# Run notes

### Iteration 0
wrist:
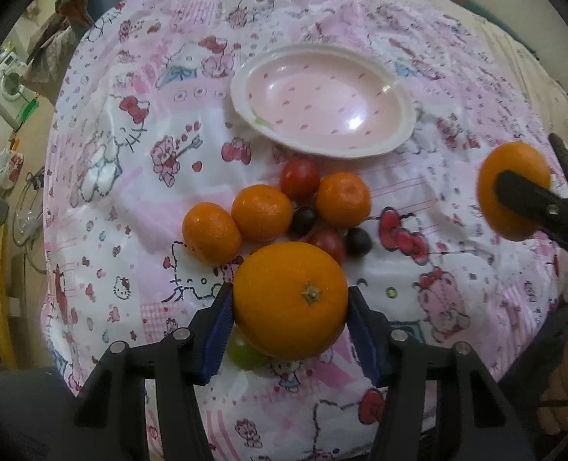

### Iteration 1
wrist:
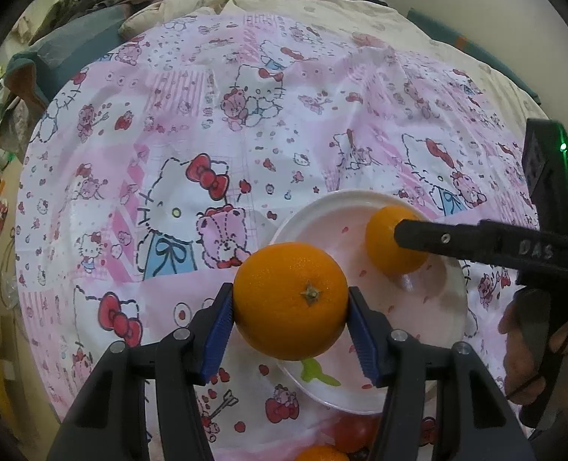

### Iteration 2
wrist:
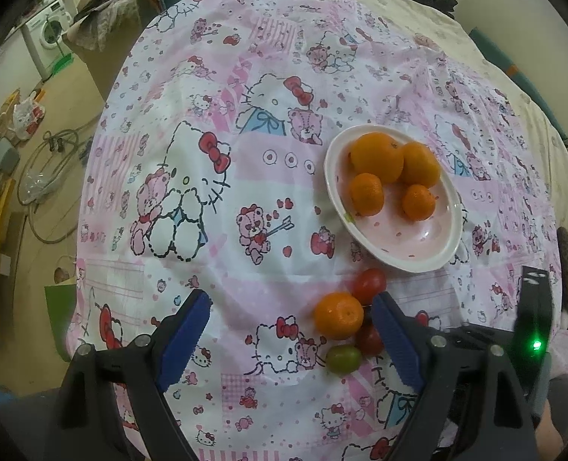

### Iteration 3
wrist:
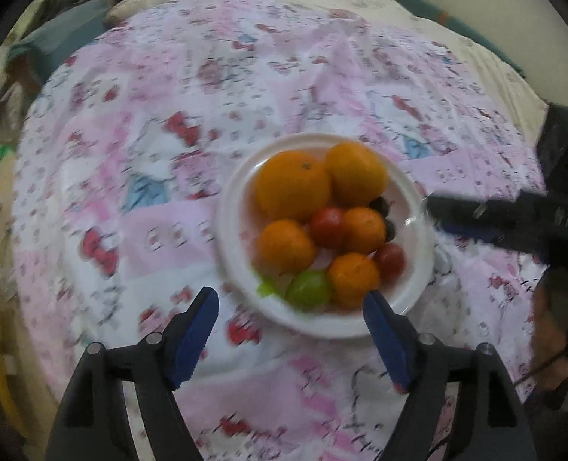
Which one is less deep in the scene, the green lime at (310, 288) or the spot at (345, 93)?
the green lime at (310, 288)
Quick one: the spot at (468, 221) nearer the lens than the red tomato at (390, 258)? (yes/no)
yes
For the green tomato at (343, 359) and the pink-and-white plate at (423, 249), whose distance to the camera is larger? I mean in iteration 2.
the pink-and-white plate
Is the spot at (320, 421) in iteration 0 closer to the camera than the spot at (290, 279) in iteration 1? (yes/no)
no
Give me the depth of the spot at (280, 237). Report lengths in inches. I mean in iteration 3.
6 inches
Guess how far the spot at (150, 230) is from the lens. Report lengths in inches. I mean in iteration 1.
7 inches
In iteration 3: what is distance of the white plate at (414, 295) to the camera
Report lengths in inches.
6 inches
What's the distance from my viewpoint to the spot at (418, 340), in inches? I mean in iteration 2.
3 inches
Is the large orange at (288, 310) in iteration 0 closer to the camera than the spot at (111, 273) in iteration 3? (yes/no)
yes
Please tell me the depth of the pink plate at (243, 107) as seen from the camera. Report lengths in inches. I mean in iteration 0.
8 inches
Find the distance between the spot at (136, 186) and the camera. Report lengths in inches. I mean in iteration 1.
8 inches
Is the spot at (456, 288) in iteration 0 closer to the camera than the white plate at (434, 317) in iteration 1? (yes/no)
yes
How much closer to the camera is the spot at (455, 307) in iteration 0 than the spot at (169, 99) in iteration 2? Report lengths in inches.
3 inches
